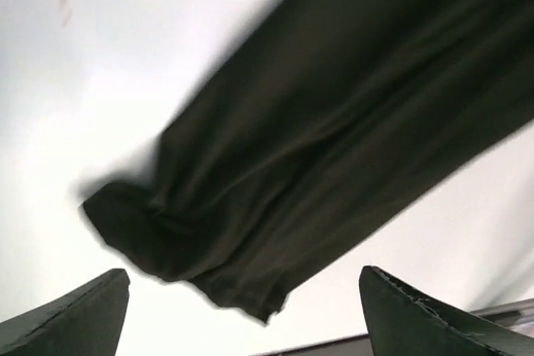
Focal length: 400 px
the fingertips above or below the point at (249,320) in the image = above
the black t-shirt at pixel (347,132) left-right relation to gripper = right
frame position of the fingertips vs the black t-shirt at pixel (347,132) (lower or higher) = lower
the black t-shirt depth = 0.241 metres
